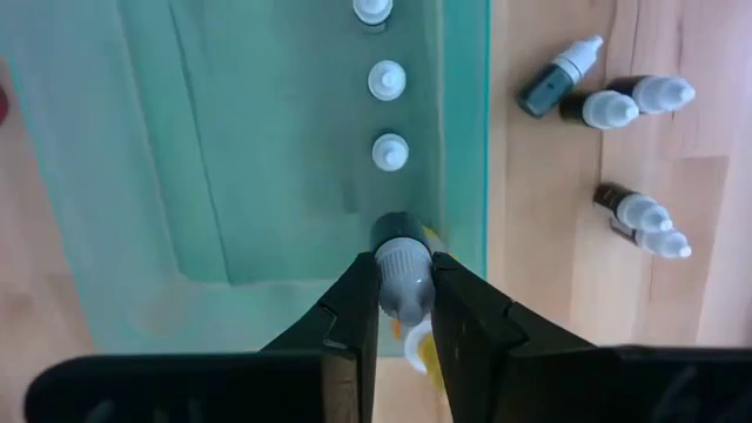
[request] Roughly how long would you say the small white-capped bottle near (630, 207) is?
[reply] I'd say 44 mm.
